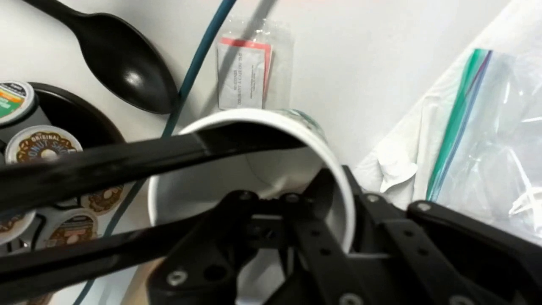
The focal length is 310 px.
Please tell me the depth of the surface at [523, 133] as seen from the camera. Answer in centimeters. Digits only. 30.7
Which is closer to the camera if you compare the surface at [452, 184] and the surface at [525, 242]? surface at [525, 242]
Is the surface at [483, 31] more distant from the camera than 65 centimetres? Yes or no? no
How far does the camera sit from the surface at [163, 278], in centimeters? Digits only. 8.3
Not the pixel distance, the real one: how far is the surface at [120, 63] from the surface at [163, 278], in centimeters? Digits only. 23.9
